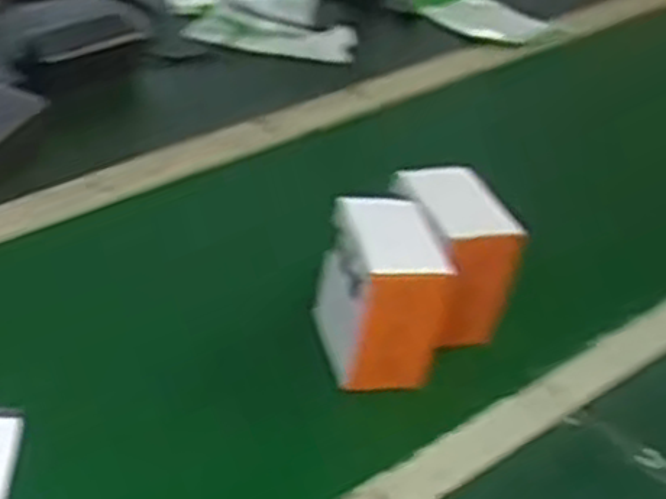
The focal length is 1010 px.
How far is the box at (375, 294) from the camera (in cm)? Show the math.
Edge pixels: (382, 196), (382, 391)
Physical size ≈ 15.4 cm
Size in pixels = 391 - 196 = 195 px
Depth = focal length × physical size / size in pixels = 1010 × 15.4 / 195 = 79.8 cm
